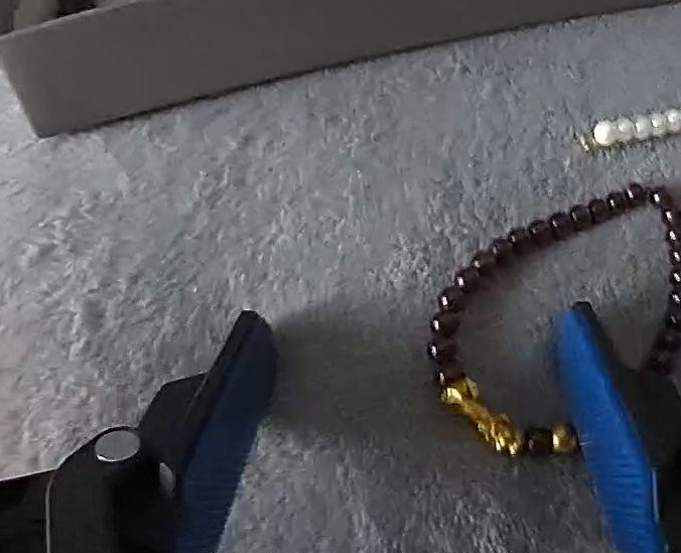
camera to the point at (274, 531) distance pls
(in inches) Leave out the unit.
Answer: 4.1
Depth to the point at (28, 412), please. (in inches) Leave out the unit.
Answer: 4.6
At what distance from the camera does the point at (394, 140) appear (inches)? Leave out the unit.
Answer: 5.9
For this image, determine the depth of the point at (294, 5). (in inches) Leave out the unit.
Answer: 5.7
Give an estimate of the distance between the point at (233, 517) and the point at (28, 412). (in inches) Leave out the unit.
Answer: 1.9
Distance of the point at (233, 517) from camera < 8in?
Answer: Yes.
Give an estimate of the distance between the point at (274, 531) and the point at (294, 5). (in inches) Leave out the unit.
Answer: 4.7
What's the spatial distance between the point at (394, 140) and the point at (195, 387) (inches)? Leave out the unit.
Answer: 3.3
